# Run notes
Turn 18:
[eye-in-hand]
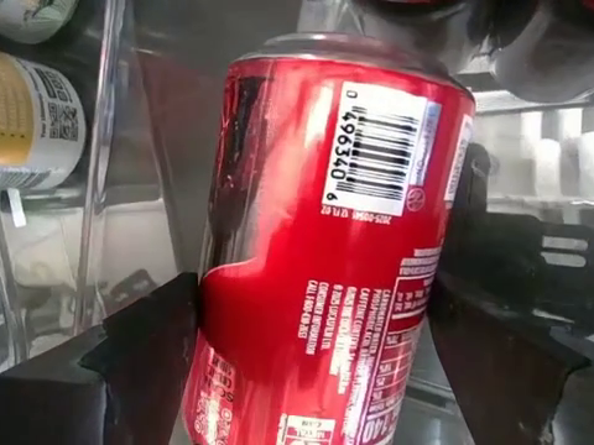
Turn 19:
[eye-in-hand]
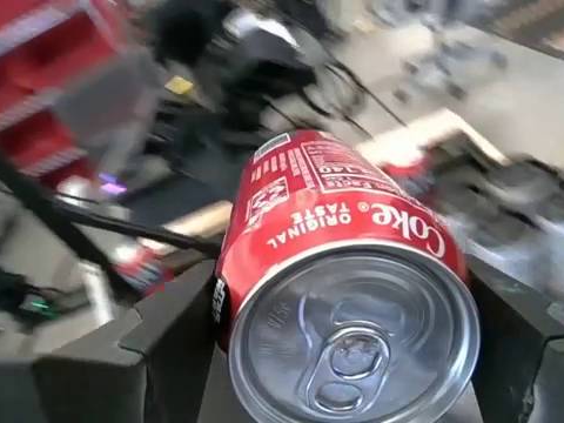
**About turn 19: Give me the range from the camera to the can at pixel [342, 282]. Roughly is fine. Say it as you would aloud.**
Eight centimetres.

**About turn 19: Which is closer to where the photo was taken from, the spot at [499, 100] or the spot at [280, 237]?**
The spot at [280, 237].

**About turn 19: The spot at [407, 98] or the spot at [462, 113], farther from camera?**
The spot at [407, 98].

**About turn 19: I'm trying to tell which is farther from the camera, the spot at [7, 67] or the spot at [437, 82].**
The spot at [437, 82].

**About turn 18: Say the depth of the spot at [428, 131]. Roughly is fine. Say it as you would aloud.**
Eight centimetres.

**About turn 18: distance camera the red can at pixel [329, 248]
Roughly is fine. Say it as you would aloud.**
Eight centimetres.

